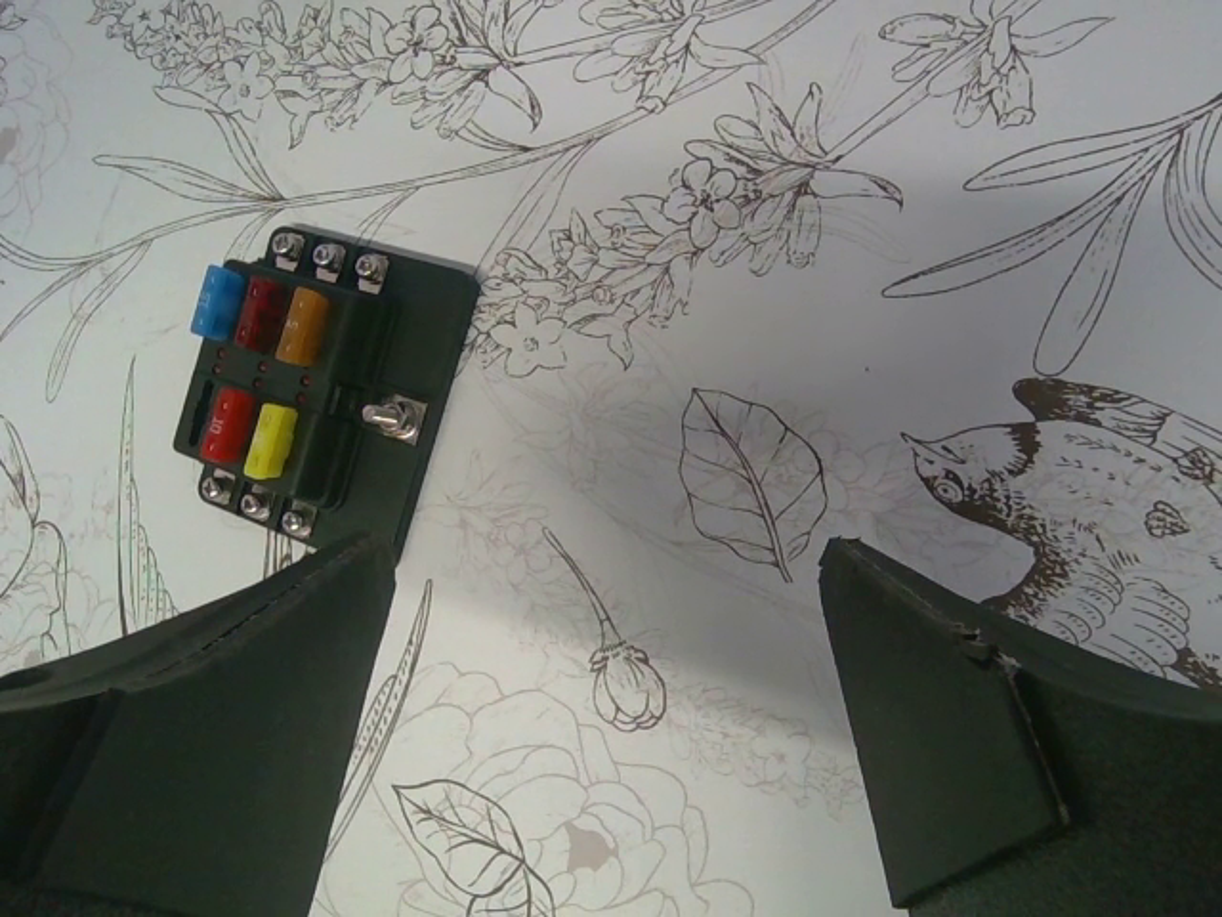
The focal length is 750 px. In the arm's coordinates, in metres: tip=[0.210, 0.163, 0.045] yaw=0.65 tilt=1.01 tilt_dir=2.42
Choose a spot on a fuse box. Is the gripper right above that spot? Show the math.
Fuse box: pixel (333, 335)
Where the gripper would land: (643, 550)
Offset right in the image ≈ -0.076 m
Offset up in the image ≈ 0.055 m
Image right, in the arm's axes = (cos(yaw), sin(yaw)) = (cos(0.65), sin(0.65)) = (0.796, 0.605)
Image up, in the arm's axes = (-sin(yaw), cos(yaw)) = (-0.605, 0.796)
Move = offset right × image right + offset up × image up = -0.076 × (0.796, 0.605) + 0.055 × (-0.605, 0.796) = (-0.094, -0.002) m
Target = tip + move = (0.210, 0.163) + (-0.094, -0.002) = (0.116, 0.161) m
Distance to move = √((-0.094)² + (-0.002)²) = 0.094 m
Lined up (within 0.02 m)? 0.094 ≥ 0.02, so no
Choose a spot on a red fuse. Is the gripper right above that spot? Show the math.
Red fuse: pixel (231, 419)
Where the gripper would land: (643, 550)
Offset right in the image ≈ -0.102 m
Offset up in the image ≈ 0.033 m
Image right, in the arm's axes = (cos(yaw), sin(yaw)) = (cos(0.65), sin(0.65)) = (0.796, 0.605)
Image up, in the arm's axes = (-sin(yaw), cos(yaw)) = (-0.605, 0.796)
Move = offset right × image right + offset up × image up = -0.102 × (0.796, 0.605) + 0.033 × (-0.605, 0.796) = (-0.101, -0.035) m
Target = tip + move = (0.210, 0.163) + (-0.101, -0.035) = (0.109, 0.128) m
Distance to move = √((-0.101)² + (-0.035)²) = 0.107 m
Lined up (within 0.02 m)? 0.107 ≥ 0.02, so no
